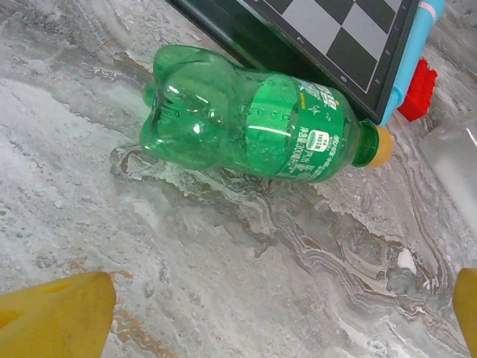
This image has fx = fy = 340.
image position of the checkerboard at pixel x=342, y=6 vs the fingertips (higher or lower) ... Higher
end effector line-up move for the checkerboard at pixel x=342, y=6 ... Right: 4.8cm and up: 6.8cm
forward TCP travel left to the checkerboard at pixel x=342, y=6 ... 22.4cm
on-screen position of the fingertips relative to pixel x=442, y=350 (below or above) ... Above
